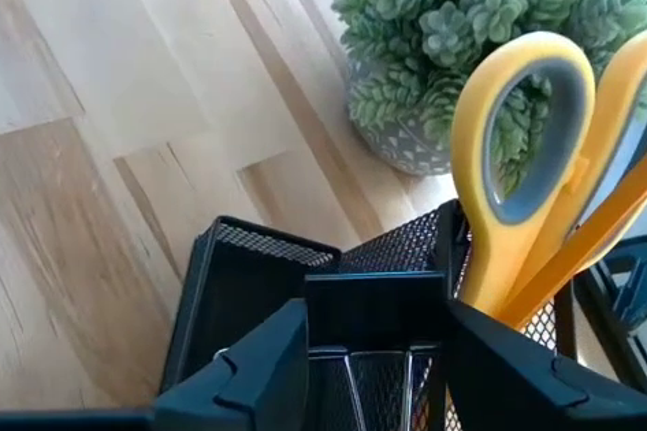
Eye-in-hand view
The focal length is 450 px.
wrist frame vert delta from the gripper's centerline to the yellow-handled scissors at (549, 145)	up by 3.8 cm
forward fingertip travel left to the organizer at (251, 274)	7.9 cm
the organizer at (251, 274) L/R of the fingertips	left
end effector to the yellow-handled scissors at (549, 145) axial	2.3 cm
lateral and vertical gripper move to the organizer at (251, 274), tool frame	left by 4.9 cm, down by 2.5 cm
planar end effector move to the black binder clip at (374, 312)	left by 0.2 cm, up by 0.4 cm
